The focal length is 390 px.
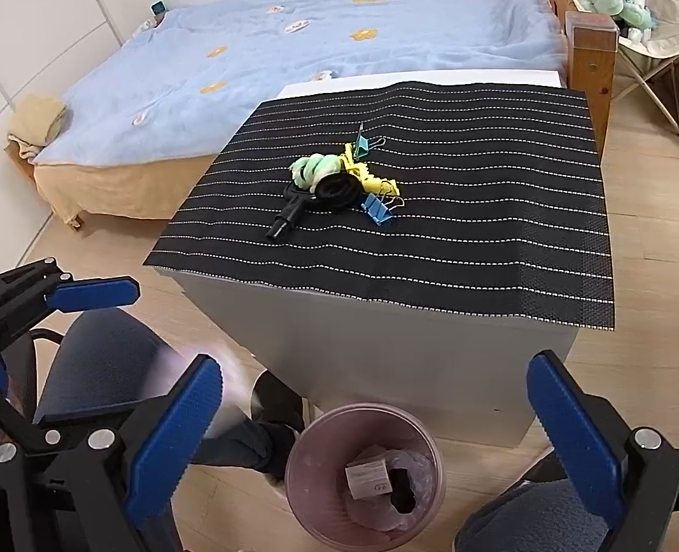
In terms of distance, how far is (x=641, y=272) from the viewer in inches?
26.42

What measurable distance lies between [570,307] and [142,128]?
0.955 meters

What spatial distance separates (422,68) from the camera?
52.7 cm

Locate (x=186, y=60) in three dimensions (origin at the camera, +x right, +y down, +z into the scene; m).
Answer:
(-0.540, -0.717, 1.118)

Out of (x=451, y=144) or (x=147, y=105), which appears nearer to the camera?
(x=451, y=144)

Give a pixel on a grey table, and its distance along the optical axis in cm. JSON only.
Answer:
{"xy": [371, 348], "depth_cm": 35.6}

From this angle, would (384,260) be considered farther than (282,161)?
No

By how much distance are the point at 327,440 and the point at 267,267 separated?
1.135 ft

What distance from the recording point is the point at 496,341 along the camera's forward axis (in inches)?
10.56

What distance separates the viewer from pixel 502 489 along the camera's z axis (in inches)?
21.75

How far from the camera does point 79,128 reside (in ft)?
3.585

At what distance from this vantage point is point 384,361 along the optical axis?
0.376m

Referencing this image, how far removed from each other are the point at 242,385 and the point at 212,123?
0.563 m

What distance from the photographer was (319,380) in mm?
532

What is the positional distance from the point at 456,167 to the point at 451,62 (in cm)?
29.6

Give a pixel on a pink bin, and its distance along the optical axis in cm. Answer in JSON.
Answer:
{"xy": [307, 474], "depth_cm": 52.9}

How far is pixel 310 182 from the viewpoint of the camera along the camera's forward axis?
0.349 metres

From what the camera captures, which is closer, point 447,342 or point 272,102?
point 447,342

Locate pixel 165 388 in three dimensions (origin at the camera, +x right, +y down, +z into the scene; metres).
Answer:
(-0.173, 0.113, 0.351)
